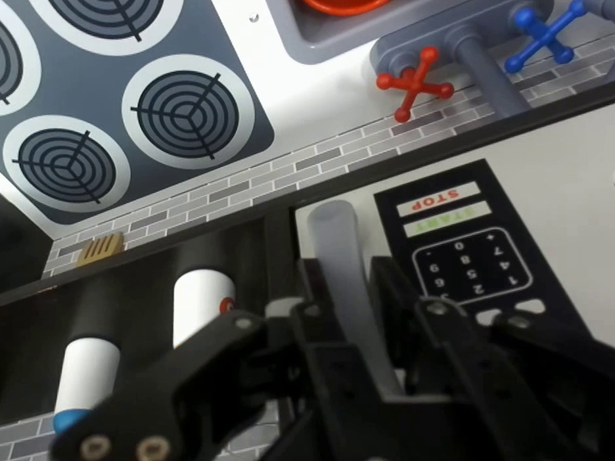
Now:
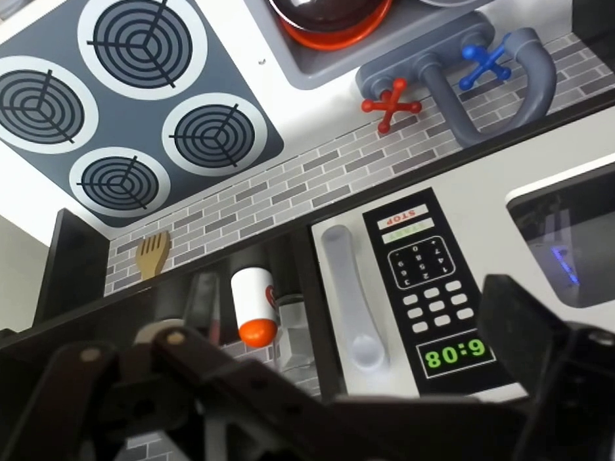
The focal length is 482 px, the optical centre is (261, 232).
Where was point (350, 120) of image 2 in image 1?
[358, 112]
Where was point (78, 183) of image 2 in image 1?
[14, 160]
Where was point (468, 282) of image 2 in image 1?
[557, 301]
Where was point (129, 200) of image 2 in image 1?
[78, 190]
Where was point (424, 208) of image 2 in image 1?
[473, 187]
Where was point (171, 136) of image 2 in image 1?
[134, 108]
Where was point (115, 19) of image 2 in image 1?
out of view
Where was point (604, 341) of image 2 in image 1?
on the gripper
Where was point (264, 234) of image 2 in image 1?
[227, 218]
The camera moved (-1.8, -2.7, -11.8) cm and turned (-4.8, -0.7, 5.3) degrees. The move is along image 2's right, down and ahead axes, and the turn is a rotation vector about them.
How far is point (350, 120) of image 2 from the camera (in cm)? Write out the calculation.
Same point in image 1: (358, 112)
Lens distortion: small
Without the rotation = (358, 112) rotated by (4.8, 0.7, -5.3) degrees = (353, 59)
Disparity in y = 59 - 120 = -61 px
Pixels from centre = 59 - 232 = -173 px
Depth = (focal length · move down - pixels from centre · move ahead) / disparity = (482 · (-2.7) - (-173) · (-11.8)) / (-61) = (-1301.4 - 2041.4) / (-61) = -3342.8 / (-61) = 54.8 cm
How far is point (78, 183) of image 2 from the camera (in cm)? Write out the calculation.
Same point in image 1: (14, 160)
Lens distortion: small
Without the rotation = (14, 160) rotated by (4.8, 0.7, -5.3) degrees = (10, 142)
Disparity in x = 10 - 78 = -68 px
Pixels from centre = 10 - 261 = -251 px
Depth = (focal length · move right - pixels from centre · move ahead) / disparity = (482 · (-1.8) - (-251) · (-11.8)) / (-68) = (-867.6 - 2961.8) / (-68) = -3829.4 / (-68) = 56.3 cm
